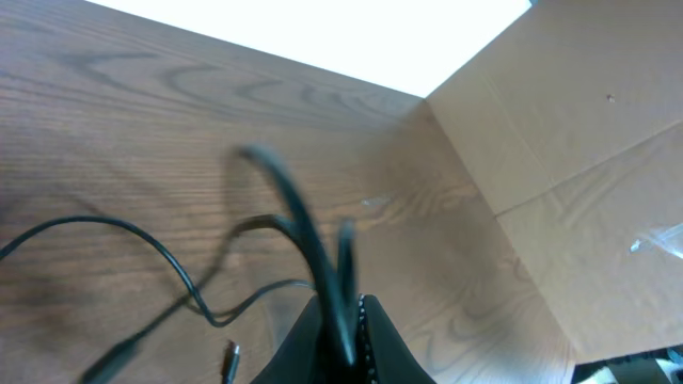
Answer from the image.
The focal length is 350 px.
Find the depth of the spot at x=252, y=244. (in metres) approximately 0.383 m
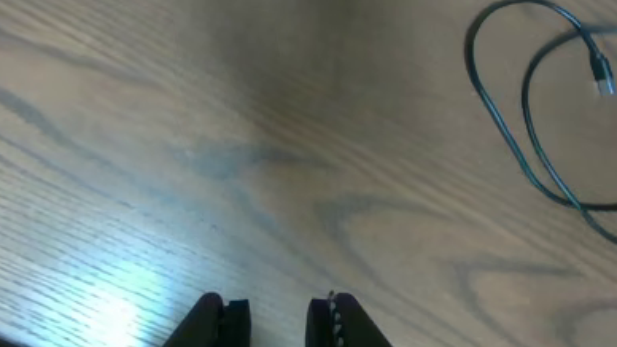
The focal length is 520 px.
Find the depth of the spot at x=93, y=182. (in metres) approximately 0.357 m
